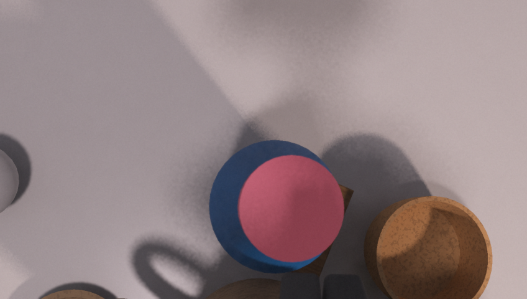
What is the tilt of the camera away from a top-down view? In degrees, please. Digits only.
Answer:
8
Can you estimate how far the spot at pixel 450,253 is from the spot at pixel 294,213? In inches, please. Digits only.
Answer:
6.6
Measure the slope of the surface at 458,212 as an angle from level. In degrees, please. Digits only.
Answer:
88
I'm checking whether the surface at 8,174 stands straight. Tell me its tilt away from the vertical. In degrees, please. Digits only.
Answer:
15
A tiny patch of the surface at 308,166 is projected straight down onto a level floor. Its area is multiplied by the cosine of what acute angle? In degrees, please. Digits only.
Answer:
0
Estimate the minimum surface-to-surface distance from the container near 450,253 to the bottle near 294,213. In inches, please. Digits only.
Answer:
1.5
